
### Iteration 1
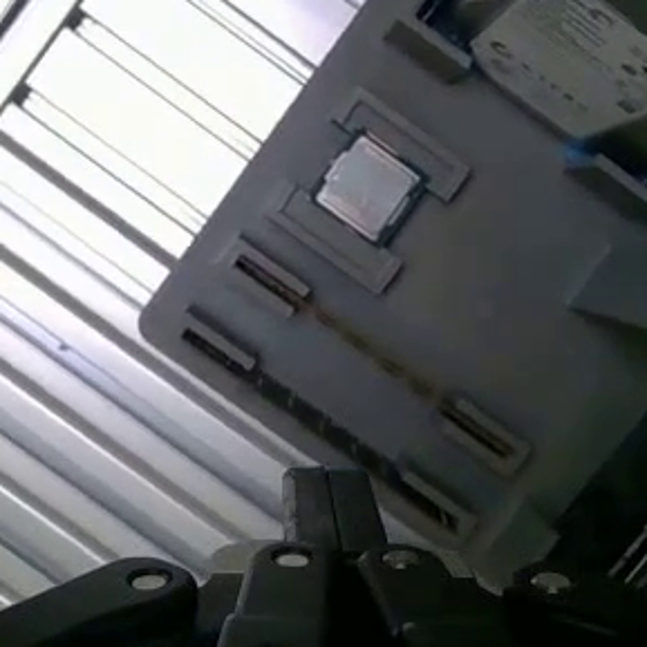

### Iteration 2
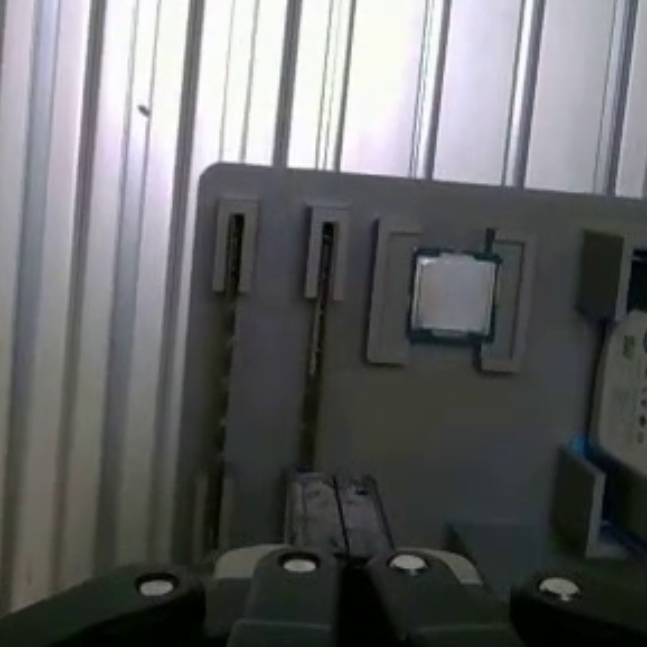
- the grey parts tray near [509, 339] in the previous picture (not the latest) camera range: 37 centimetres
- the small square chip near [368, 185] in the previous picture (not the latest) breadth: 4 centimetres
